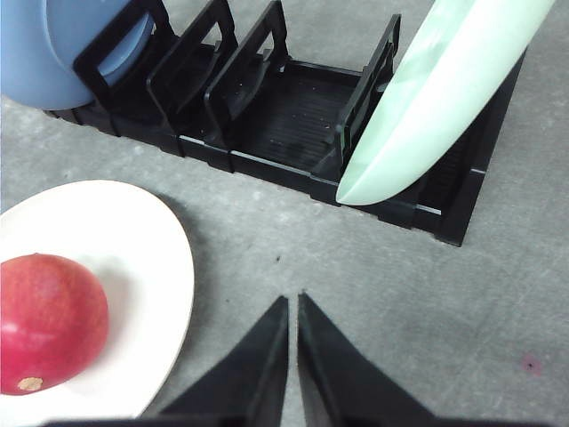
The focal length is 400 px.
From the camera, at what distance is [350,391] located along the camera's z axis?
7.3cm

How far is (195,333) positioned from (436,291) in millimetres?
158

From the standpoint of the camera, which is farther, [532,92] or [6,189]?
[6,189]

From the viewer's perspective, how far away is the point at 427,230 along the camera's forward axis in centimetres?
26.8

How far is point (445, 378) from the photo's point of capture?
0.224 meters

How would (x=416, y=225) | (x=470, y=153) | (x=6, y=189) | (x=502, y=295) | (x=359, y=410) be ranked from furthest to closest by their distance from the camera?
1. (x=6, y=189)
2. (x=416, y=225)
3. (x=502, y=295)
4. (x=470, y=153)
5. (x=359, y=410)

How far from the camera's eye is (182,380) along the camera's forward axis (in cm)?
25.4

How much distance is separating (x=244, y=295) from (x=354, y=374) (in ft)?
0.658

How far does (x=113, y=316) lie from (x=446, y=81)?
25.9cm

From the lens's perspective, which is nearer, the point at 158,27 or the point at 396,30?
the point at 396,30

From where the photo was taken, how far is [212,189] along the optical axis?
1.062ft

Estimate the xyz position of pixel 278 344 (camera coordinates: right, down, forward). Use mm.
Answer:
(-3, 31, 93)

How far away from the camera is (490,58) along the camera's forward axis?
0.448ft

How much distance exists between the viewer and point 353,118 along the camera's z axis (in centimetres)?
25.4

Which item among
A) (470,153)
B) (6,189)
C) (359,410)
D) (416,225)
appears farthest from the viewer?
(6,189)

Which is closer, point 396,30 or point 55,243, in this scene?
point 396,30

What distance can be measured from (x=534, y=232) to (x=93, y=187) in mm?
316

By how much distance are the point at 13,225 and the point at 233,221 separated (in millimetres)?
174

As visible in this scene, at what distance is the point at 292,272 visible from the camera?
0.899ft

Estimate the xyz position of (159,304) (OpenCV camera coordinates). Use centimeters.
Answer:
(-9.1, 6.3, 27.6)

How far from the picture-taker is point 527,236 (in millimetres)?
256

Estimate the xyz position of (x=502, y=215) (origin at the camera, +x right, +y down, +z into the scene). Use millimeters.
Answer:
(138, 2, 266)

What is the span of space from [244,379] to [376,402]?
0.025m
